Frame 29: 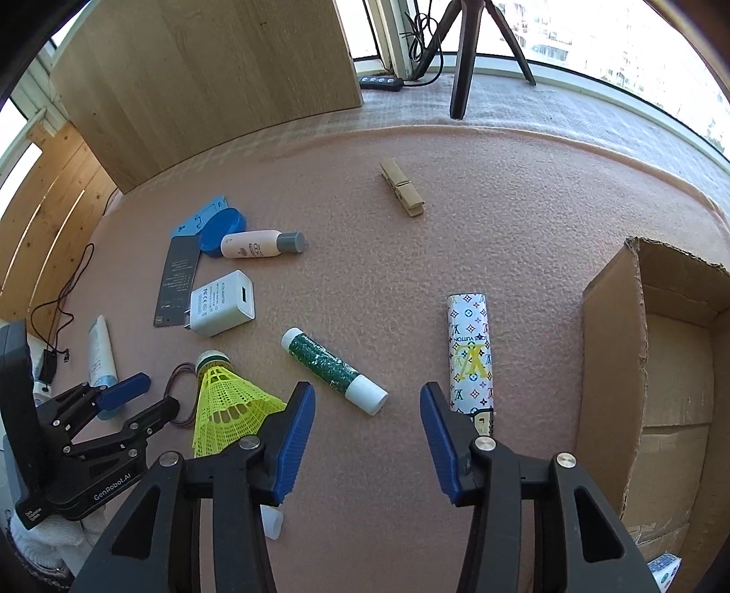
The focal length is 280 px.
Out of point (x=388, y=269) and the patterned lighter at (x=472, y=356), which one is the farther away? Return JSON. {"value": "point (x=388, y=269)"}
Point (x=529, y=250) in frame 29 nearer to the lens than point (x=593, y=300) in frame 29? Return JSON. {"value": false}
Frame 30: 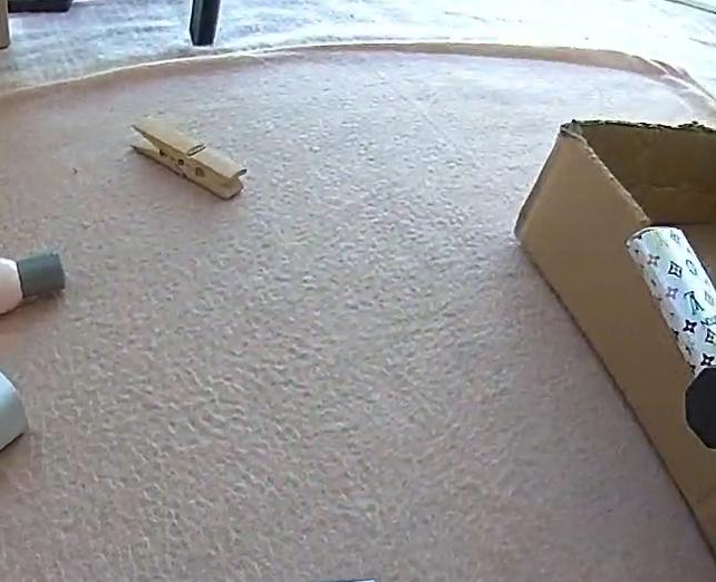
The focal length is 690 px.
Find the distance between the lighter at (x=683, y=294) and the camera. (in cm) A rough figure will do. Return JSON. {"value_cm": 16}
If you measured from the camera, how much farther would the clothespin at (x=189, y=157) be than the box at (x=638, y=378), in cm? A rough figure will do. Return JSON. {"value_cm": 4}
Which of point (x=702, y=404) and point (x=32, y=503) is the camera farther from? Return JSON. {"value": "point (x=32, y=503)"}
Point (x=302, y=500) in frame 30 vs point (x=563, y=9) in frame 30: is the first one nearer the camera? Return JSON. {"value": true}
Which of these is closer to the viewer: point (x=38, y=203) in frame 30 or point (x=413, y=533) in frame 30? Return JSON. {"value": "point (x=413, y=533) in frame 30"}
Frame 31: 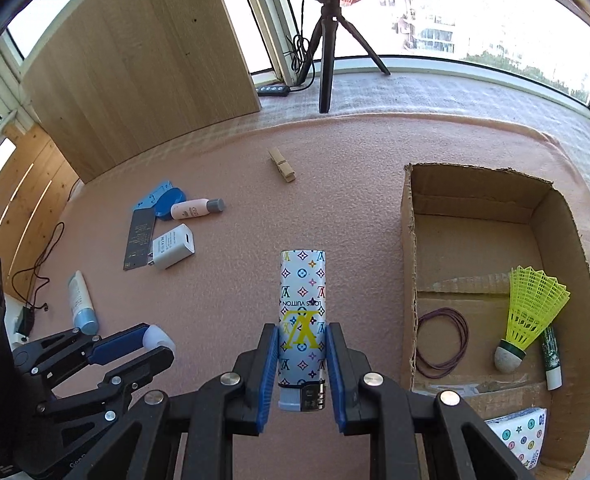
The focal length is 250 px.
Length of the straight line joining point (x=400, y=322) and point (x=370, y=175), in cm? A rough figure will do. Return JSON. {"value_cm": 15}
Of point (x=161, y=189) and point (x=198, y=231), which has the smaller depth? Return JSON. {"value": "point (x=198, y=231)"}
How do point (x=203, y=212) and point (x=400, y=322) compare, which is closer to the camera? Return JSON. {"value": "point (x=400, y=322)"}
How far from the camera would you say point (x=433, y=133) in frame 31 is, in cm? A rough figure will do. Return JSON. {"value_cm": 26}
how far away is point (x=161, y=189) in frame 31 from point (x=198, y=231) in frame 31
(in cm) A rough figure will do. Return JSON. {"value_cm": 12}
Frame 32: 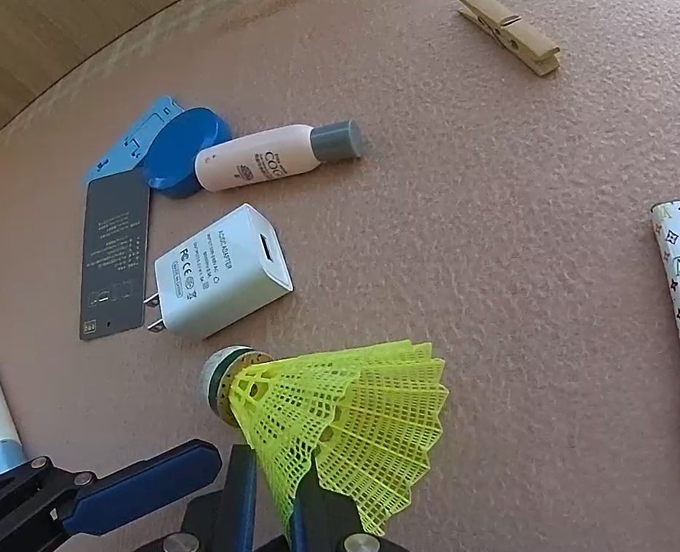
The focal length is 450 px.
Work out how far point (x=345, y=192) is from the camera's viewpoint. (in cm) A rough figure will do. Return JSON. {"value_cm": 16}
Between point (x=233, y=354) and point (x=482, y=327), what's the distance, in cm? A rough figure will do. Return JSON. {"value_cm": 8}
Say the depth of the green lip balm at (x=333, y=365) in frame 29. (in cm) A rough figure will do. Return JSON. {"value_cm": 14}
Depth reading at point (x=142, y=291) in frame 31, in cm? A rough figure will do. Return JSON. {"value_cm": 25}
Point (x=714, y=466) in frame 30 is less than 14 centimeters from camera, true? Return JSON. {"value": false}
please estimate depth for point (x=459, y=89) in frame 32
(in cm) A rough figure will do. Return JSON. {"value_cm": 16}
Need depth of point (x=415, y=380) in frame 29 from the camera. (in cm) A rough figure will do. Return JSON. {"value_cm": 14}
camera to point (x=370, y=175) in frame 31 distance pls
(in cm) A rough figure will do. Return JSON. {"value_cm": 25}
